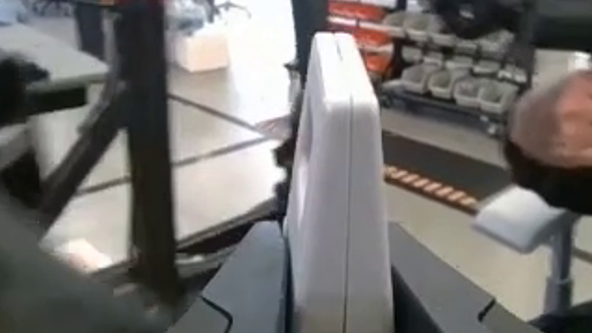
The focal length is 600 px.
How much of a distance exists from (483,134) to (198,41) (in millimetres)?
2273

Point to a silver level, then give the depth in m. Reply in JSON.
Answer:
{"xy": [337, 205], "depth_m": 0.082}

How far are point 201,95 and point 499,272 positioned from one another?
246.2cm

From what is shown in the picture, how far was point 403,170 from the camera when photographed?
9.324 feet

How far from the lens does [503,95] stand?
328.0 centimetres

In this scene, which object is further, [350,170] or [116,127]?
[116,127]

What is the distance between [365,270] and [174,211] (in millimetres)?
533

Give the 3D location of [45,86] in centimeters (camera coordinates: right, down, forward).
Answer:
(-42.4, -13.6, 100.5)

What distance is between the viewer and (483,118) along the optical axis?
132.01 inches

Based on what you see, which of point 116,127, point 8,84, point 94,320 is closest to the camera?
point 94,320

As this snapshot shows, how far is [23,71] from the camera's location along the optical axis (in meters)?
0.187

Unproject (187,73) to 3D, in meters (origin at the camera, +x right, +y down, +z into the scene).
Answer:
(-0.830, -0.709, 4.543)

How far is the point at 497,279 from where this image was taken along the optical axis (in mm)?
2047

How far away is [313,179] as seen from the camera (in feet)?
0.274

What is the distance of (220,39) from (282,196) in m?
3.995

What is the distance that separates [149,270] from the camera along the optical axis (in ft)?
2.002

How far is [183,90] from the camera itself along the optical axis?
412.0 centimetres

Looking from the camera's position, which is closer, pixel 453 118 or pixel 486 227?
pixel 486 227
